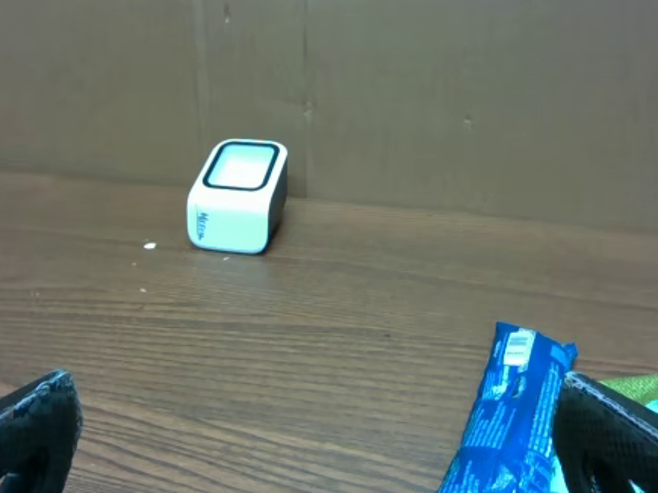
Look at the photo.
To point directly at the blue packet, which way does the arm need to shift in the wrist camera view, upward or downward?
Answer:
Down
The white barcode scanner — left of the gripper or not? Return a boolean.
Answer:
True
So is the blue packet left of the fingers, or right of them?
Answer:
Right
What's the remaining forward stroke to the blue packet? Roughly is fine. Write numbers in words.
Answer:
Eleven centimetres
